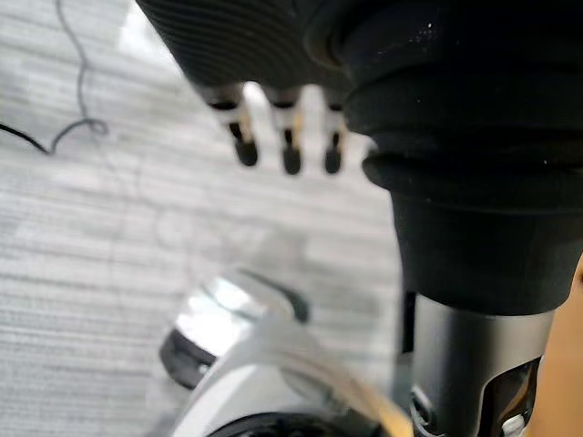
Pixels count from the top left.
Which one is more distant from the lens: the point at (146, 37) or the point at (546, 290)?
point at (146, 37)
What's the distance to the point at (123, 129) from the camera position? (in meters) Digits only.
0.538
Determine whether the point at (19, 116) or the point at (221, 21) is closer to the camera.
point at (221, 21)
